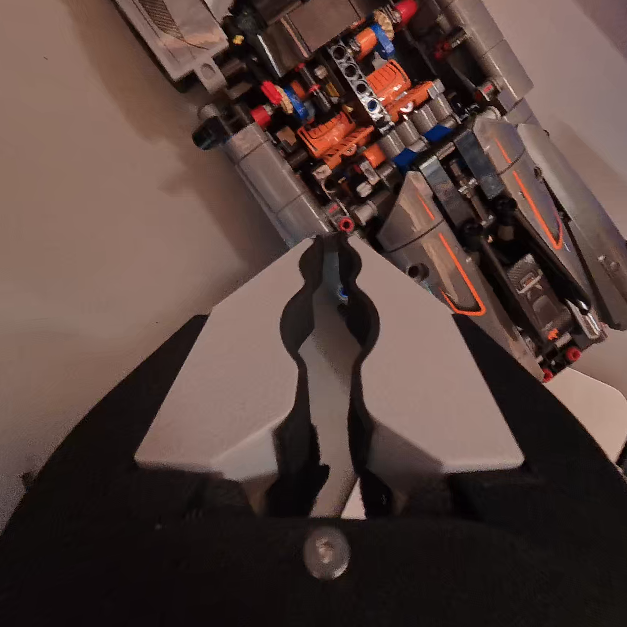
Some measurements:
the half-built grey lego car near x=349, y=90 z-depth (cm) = 16
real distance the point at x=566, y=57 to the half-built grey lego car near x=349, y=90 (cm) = 15
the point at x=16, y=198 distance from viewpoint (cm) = 18
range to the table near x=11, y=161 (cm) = 18
